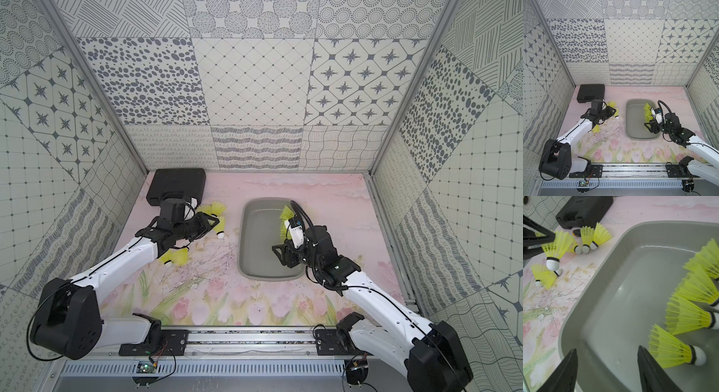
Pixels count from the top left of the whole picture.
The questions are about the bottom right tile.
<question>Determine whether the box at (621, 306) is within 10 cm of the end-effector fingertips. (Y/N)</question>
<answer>N</answer>
